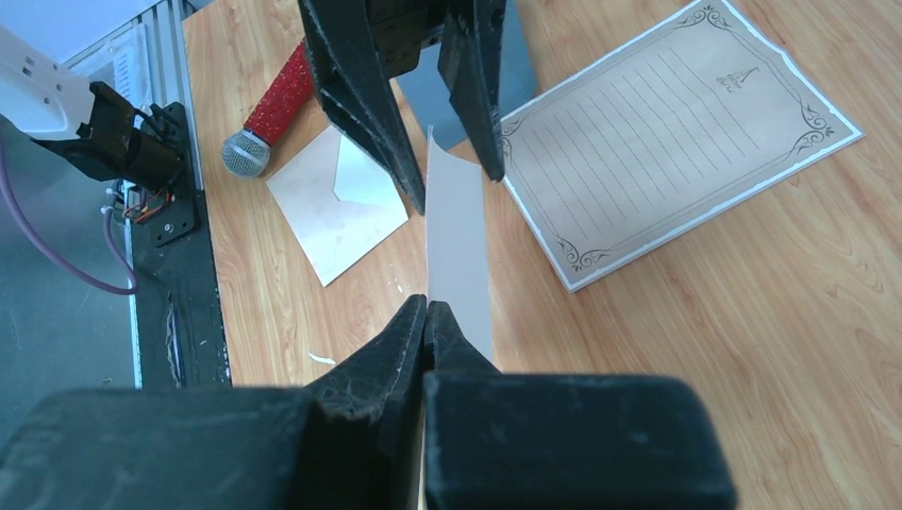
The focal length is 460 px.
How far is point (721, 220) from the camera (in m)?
0.37
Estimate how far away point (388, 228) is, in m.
0.47
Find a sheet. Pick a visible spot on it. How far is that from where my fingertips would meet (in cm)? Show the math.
Where the fingertips would meet: at (428, 307), depth ≈ 14.9 cm
Sheet: at (690, 119), depth ≈ 39.4 cm
Forward = object depth - fingertip depth = 39.4 - 14.9 = 24.5 cm
Right of the fingertips ≈ 21.9 cm
Down from the fingertips ≈ -13.4 cm
Straight-line distance = √(forward² + right² + down²) = √(24.5² + 21.9² + (-13.4)²) = 35.5 cm
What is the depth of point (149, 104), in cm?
63.9
